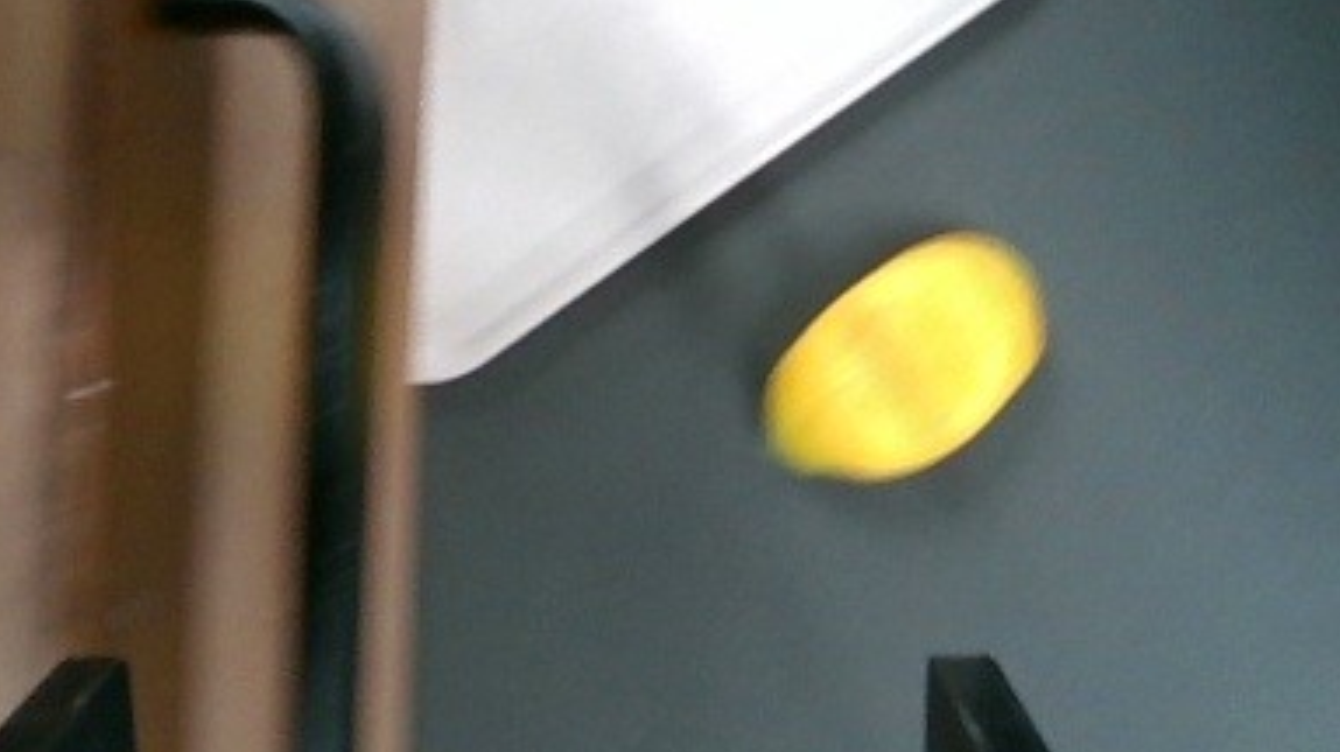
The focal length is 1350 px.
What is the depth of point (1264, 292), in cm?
38.1
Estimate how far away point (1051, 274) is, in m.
0.40
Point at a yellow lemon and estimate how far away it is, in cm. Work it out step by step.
Position in the image: (907, 365)
Edges: (802, 470), (1017, 255)
Size in the image = √((1017 - 802)² + (470 - 255)²) = 304 px
True size ≈ 8.5 cm
Distance from the camera = focal length · true size / size in the image = 1350 · 8.5 / 304 = 37.7 cm
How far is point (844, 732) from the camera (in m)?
0.41
